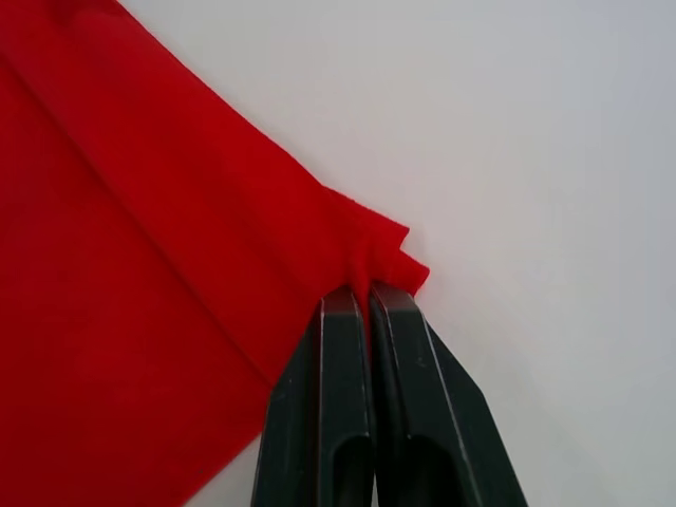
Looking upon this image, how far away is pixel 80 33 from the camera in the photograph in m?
0.15

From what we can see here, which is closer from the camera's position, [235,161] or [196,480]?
[196,480]

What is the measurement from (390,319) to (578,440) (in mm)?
48

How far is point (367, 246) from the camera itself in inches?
4.05

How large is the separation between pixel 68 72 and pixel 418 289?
0.484 ft

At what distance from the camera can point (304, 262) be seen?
0.10 m

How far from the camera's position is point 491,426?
2.30 inches

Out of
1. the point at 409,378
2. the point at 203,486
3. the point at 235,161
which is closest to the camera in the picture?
the point at 409,378

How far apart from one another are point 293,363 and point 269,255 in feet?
0.15

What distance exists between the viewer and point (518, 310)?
0.317 feet

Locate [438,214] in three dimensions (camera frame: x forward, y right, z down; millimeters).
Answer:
(110, 27, -9)

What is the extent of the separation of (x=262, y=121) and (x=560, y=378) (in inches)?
4.56

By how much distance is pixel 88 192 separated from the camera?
0.411 feet

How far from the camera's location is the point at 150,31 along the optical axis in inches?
7.31

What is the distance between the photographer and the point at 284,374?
6.6 centimetres

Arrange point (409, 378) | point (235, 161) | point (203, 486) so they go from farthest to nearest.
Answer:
point (235, 161) > point (203, 486) > point (409, 378)

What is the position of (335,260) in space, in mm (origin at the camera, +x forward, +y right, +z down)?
(103, -1, 3)

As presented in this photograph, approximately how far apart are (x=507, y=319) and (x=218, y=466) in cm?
7.2

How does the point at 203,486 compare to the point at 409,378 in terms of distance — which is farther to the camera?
the point at 203,486

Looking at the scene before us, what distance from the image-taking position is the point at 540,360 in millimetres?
91

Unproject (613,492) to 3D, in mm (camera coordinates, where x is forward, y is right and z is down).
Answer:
(77, 52, 46)

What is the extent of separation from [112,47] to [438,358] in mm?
160
